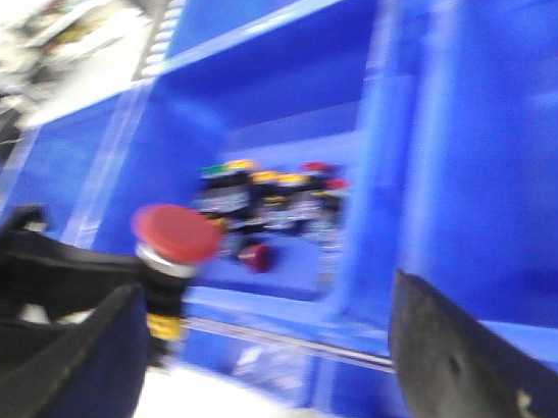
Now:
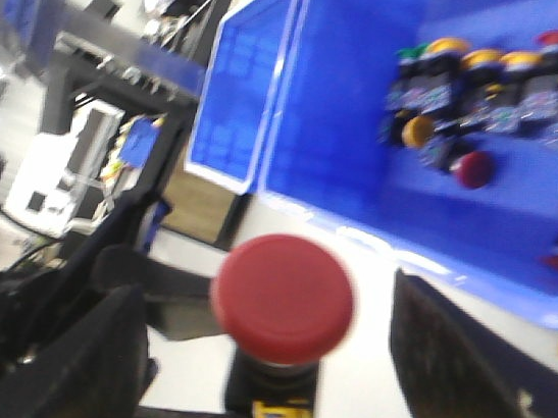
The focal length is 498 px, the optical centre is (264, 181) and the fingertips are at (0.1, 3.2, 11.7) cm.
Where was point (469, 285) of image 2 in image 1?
[259, 310]
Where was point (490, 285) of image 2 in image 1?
[272, 308]
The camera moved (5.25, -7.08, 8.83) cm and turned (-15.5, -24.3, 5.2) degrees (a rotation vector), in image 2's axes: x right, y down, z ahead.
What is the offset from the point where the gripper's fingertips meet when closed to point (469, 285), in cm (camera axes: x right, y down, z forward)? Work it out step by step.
Match in image 1: (259, 310)
Lens distortion: small
Corrected for the turn = (259, 310) rotated by (15.5, 24.3, -5.2) degrees = (487, 166)
Parallax in y = 166 - 285 = -119 px
Pixels from centre = 166 - 181 = -15 px
Depth = (focal length * move down - pixels from centre * move ahead) / parallax = (498 * (-7.08) - (-15) * 8.83) / (-119) = (-3525.84 - (-132.45)) / (-119) = -3393.39 / (-119) = 28.5 cm
Right of the camera ≈ 11.6 cm
Down from the camera ≈ 6.0 cm
From the fingertips = (right, down, depth) - fingertips = (11.6, 6.0, 28.5) - (0.1, 3.2, 11.7) = (11.5, 2.8, 16.8) cm
Between the fingers? no
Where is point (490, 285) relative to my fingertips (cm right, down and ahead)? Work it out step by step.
Match in image 1: (272, 308)
Lens distortion: small
Corrected for the turn = (272, 308) rotated by (15.5, 24.3, -5.2) degrees = (502, 163)
Parallax in y = 163 - 285 = -122 px
Pixels from centre = 163 - 181 = -18 px
Depth = (focal length * move down - pixels from centre * move ahead) / parallax = (498 * (-7.08) - (-18) * 8.83) / (-122) = (-3525.84 - (-158.94)) / (-122) = -3366.9 / (-122) = 27.6 cm
Right of the camera ≈ 12.3 cm
Down from the camera ≈ 5.8 cm
From the fingertips = (right, down, depth) - fingertips = (12.3, 5.8, 27.6) - (0.1, 3.2, 11.7) = (12.2, 2.6, 15.9) cm
Between the fingers? no
